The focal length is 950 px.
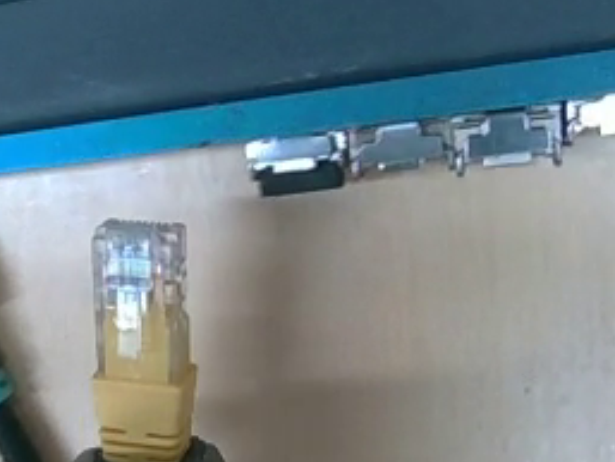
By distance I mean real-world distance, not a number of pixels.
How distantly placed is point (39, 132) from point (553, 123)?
0.221 feet

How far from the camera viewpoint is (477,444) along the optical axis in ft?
0.52

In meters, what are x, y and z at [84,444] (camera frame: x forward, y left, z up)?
(0.168, 0.041, -0.039)

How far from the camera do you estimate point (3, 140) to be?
4.71 inches

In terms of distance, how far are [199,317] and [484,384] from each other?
1.91 inches

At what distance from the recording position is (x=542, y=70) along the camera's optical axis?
0.362 feet

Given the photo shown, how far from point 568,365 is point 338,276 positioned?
0.04 metres

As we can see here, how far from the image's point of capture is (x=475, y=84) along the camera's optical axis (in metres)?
0.11

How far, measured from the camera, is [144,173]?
16.1 centimetres

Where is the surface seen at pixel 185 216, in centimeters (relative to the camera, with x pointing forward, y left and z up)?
(16.1, 2.1, 0.2)

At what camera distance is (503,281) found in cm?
15.4

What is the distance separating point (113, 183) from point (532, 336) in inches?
2.90

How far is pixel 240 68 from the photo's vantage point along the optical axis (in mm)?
114

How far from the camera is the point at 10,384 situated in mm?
167

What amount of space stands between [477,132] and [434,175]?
2.3 cm

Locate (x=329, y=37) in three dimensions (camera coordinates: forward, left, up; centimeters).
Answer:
(11.2, -0.2, 2.2)

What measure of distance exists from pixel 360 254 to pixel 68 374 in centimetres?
5.7

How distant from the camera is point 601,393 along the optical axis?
0.15m
